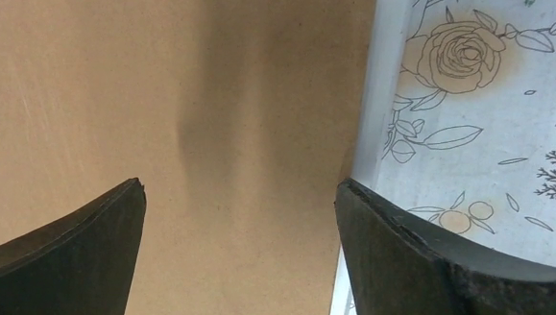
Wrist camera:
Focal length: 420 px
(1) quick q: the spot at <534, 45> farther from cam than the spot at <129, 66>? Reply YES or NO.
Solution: NO
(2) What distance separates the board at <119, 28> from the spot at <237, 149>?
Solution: 73 millimeters
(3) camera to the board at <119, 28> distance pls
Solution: 171 millimeters
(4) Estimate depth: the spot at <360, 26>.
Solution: 139 millimeters
